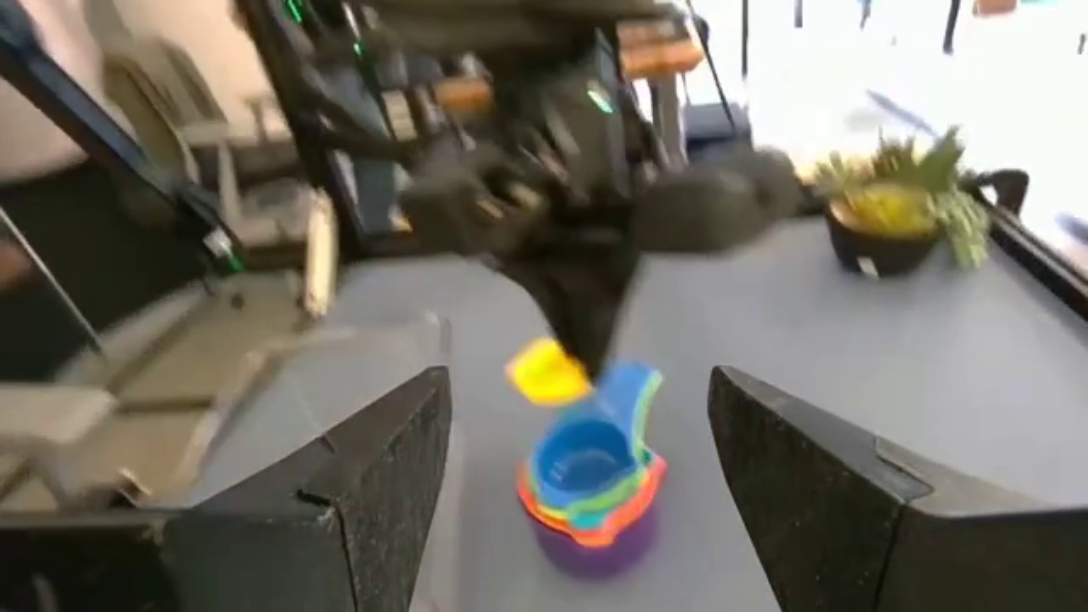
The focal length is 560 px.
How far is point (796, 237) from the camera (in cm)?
62.3
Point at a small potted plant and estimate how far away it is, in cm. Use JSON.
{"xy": [901, 206], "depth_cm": 48.6}
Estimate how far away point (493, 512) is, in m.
0.385
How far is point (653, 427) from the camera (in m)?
0.425
